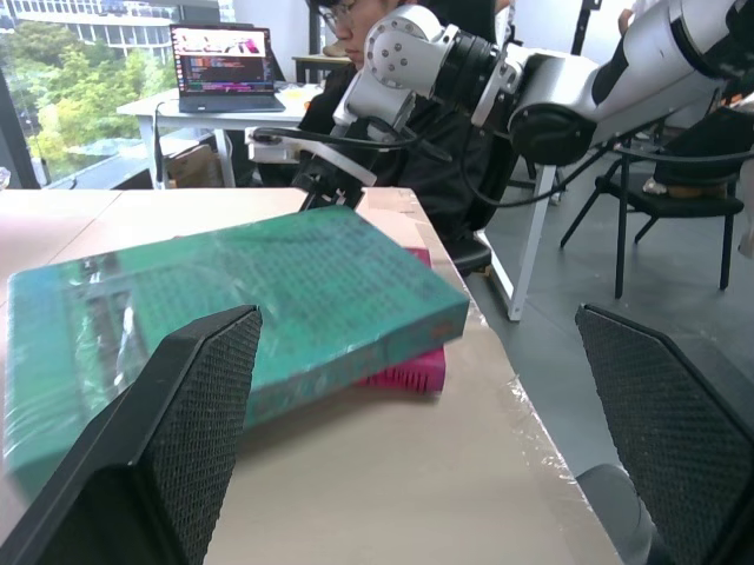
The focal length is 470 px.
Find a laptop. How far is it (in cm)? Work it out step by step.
Pixel: (223, 59)
Endpoints: (174, 69), (274, 66)
Size in the image = sqrt((274 - 174)^2 + (69 - 66)^2) = 100 px
Physical size ≈ 27.9 cm
Distance from the camera = focal length * physical size / size in the image = 470 * 27.9 / 100 = 131.1 cm
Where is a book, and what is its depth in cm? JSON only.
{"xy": [236, 296], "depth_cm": 26.6}
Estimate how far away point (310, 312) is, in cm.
26.9
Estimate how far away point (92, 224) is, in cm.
49.3
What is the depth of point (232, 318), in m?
0.087
